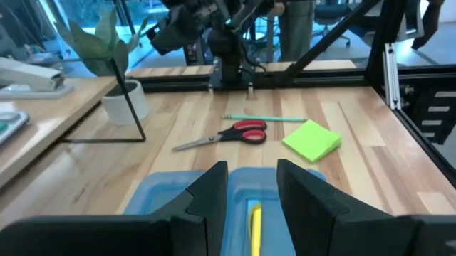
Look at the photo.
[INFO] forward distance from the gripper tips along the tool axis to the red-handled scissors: 34.5 centimeters.
